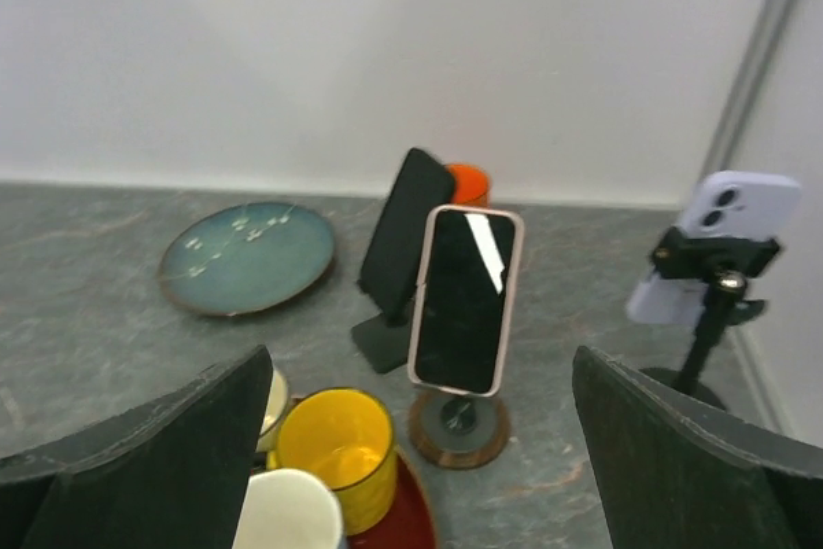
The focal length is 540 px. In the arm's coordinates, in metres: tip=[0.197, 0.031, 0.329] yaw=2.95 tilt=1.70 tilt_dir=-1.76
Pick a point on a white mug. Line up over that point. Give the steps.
White mug: at (280, 544)
Where the gripper would land: below the picture
Error right in the picture ≈ -0.103 m
Error up in the picture ≈ 0.047 m
Picture right, in the arm's axes = (cos(yaw), sin(yaw)) = (cos(2.95), sin(2.95)) = (-0.982, 0.190)
Picture up, in the arm's axes = (-sin(yaw), cos(yaw)) = (-0.190, -0.982)
Move = error right × picture right + error up × picture up = -0.103 × (-0.982, 0.190) + 0.047 × (-0.190, -0.982) = (0.092, -0.066) m
Goal = tip + move = (0.197, 0.031) + (0.092, -0.066) = (0.289, -0.035) m
Distance to move = √(0.092² + (-0.066)²) = 0.113 m
Lined up before the move (within 0.02 m)? 0.113 ≥ 0.02, so no
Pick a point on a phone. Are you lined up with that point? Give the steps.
Phone: at (464, 297)
Where the gripper would land: below the picture
Error right in the picture ≈ 0.026 m
Error up in the picture ≈ 0.217 m
Picture right, in the arm's axes = (cos(yaw), sin(yaw)) = (cos(2.95), sin(2.95)) = (-0.982, 0.190)
Picture up, in the arm's axes = (-sin(yaw), cos(yaw)) = (-0.190, -0.982)
Move = error right × picture right + error up × picture up = 0.026 × (-0.982, 0.190) + 0.217 × (-0.190, -0.982) = (-0.067, -0.208) m
Goal = tip + move = (0.197, 0.031) + (-0.067, -0.208) = (0.130, -0.177) m
Distance to move = √((-0.067)² + (-0.208)²) = 0.219 m
Lined up (within 0.02 m)? 0.219 ≥ 0.02, so no
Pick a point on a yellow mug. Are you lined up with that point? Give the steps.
Yellow mug: at (336, 454)
Where the gripper would land: below the picture
Error right in the picture ≈ -0.086 m
Error up in the picture ≈ 0.146 m
Picture right, in the arm's axes = (cos(yaw), sin(yaw)) = (cos(2.95), sin(2.95)) = (-0.982, 0.190)
Picture up, in the arm's axes = (-sin(yaw), cos(yaw)) = (-0.190, -0.982)
Move = error right × picture right + error up × picture up = -0.086 × (-0.982, 0.190) + 0.146 × (-0.190, -0.982) = (0.057, -0.160) m
Goal = tip + move = (0.197, 0.031) + (0.057, -0.160) = (0.254, -0.129) m
Distance to move = √(0.057² + (-0.160)²) = 0.170 m
Lined up (within 0.02 m)? 0.170 ≥ 0.02, so no
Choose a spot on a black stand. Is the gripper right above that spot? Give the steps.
Black stand: at (382, 342)
Where the gripper would land: below the picture
Error right in the picture ≈ -0.056 m
Error up in the picture ≈ 0.284 m
Picture right, in the arm's axes = (cos(yaw), sin(yaw)) = (cos(2.95), sin(2.95)) = (-0.982, 0.190)
Picture up, in the arm's axes = (-sin(yaw), cos(yaw)) = (-0.190, -0.982)
Move = error right × picture right + error up × picture up = -0.056 × (-0.982, 0.190) + 0.284 × (-0.190, -0.982) = (0.001, -0.290) m
Goal = tip + move = (0.197, 0.031) + (0.001, -0.290) = (0.198, -0.259) m
Distance to move = √(0.001² + (-0.290)²) = 0.290 m
Lined up (within 0.02 m)? 0.290 ≥ 0.02, so no
